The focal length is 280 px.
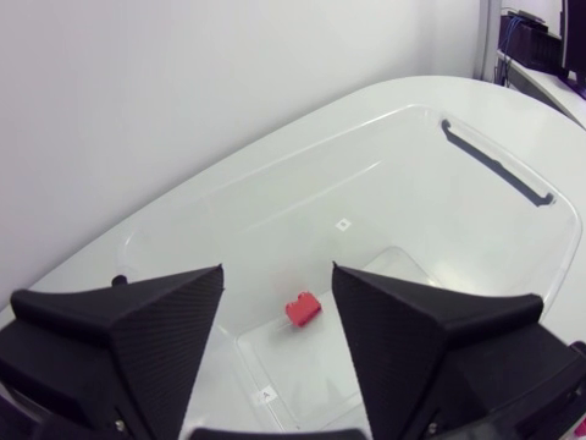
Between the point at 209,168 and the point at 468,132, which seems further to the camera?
the point at 209,168

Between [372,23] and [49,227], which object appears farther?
[372,23]

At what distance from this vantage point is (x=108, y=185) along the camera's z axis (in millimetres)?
385

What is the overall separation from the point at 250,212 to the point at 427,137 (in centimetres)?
17.2

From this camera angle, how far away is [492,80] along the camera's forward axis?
63.4 cm

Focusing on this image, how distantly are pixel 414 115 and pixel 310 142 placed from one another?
297 mm

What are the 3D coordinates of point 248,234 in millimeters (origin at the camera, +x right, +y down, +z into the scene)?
(-33, 11, 204)

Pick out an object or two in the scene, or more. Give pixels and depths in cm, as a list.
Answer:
- red brick (303, 309): 26.2 cm

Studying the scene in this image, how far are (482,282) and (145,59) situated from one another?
0.546 meters

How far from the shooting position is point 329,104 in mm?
594

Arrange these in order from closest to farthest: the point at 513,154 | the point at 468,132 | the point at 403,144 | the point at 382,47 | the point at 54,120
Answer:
the point at 468,132 < the point at 403,144 < the point at 54,120 < the point at 513,154 < the point at 382,47

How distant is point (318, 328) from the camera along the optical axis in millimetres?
280

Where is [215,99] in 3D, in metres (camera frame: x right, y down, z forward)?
(-0.133, -0.207, 0.431)

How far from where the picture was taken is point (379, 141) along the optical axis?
219mm

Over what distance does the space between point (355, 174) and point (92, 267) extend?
424 mm

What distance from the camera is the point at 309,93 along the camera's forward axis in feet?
1.833

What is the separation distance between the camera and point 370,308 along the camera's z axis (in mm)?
76

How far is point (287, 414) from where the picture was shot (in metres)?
0.222
